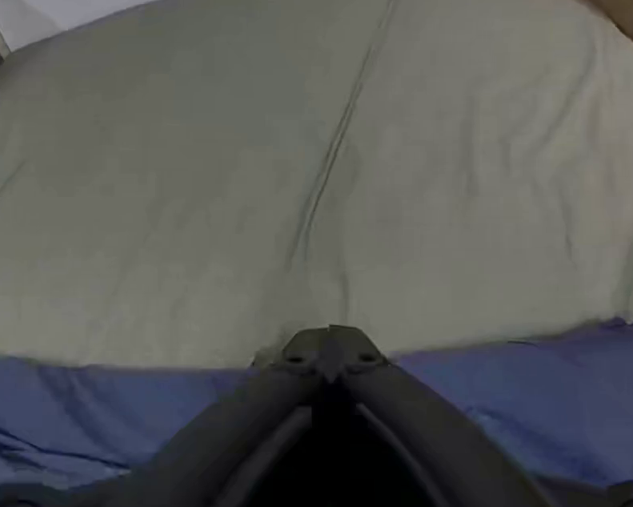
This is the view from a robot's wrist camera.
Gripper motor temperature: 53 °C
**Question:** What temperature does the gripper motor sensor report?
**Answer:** The gripper motor sensor reports 53 °C.

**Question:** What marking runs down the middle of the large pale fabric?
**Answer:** A thin crease or fold line runs down it at a slant.

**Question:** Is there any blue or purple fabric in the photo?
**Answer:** Yes, there is bluish-purple fabric along the lower part of the photo.

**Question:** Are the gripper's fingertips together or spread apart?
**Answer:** Together

**Question:** Quick one: how much further out is the spot at (38, 329) than the spot at (579, 299) in centimeters? Roughly is fine.
**Answer:** 9 centimeters

**Question:** camera to the spot at (512, 387) distance pls
Use centimeters. Roughly is fine.
**Answer:** 27 centimeters

